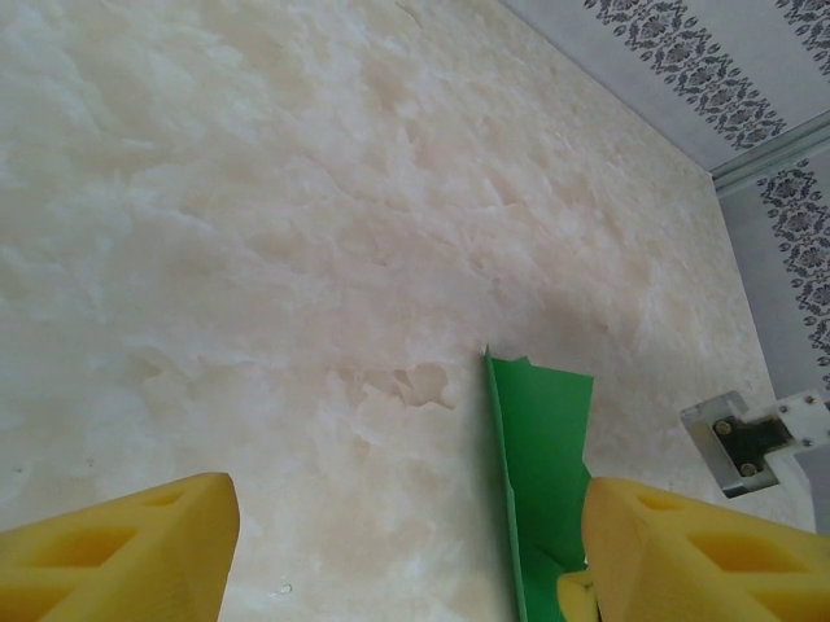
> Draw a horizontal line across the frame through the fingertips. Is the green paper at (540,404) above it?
Yes.
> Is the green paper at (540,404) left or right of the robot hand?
I'd say right.
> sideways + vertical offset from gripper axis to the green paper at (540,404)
Move 7.7 centimetres right and 10.8 centimetres down.
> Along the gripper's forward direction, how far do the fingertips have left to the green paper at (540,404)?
Close to 17.9 centimetres.
